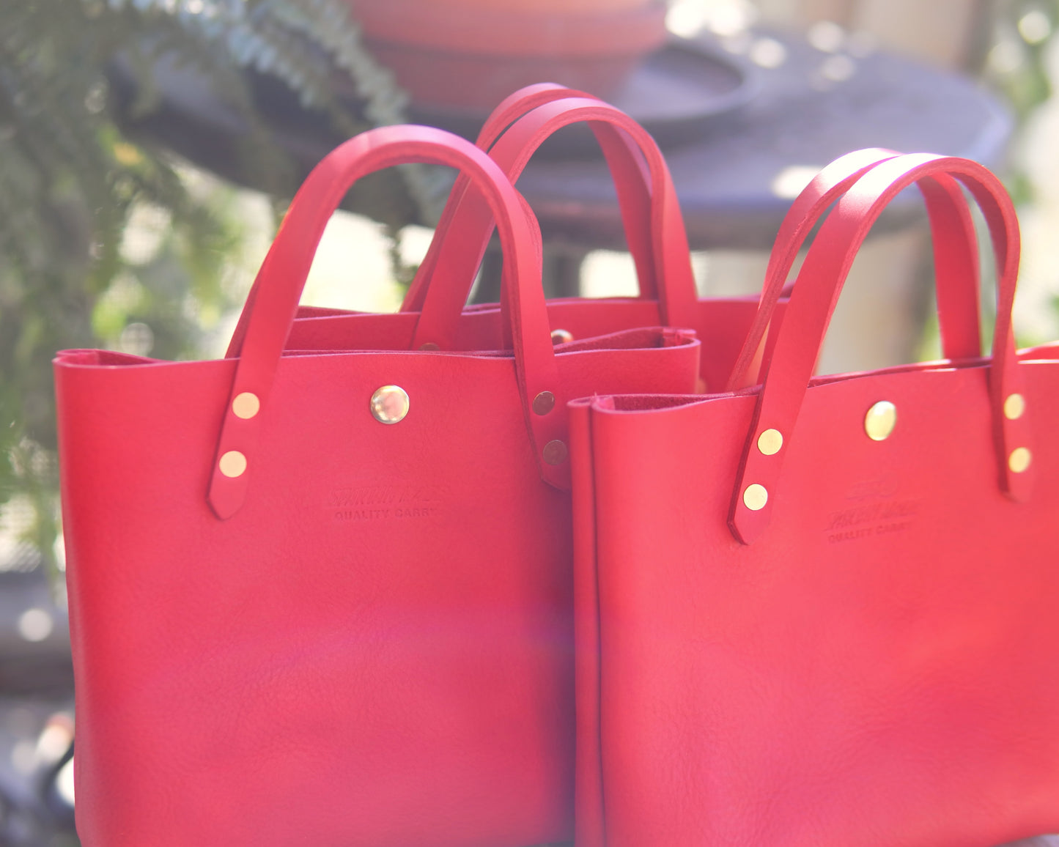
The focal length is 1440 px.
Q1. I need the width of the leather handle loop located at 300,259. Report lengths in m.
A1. 0.155 meters

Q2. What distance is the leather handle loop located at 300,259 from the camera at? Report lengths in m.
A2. 0.613 meters

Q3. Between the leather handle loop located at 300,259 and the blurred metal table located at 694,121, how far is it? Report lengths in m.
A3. 0.345 meters

